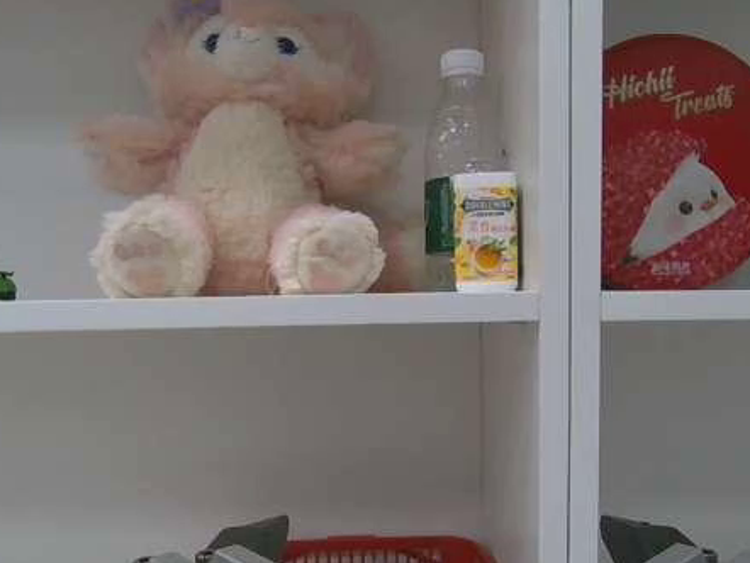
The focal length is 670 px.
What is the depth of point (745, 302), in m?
0.41
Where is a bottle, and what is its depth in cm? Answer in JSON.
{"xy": [464, 138], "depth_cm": 48.3}
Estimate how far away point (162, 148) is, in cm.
51.3
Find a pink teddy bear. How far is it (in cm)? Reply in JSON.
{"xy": [248, 158], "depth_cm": 49.7}
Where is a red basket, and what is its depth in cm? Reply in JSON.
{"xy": [343, 560], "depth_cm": 64.2}
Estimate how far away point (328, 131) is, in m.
0.53
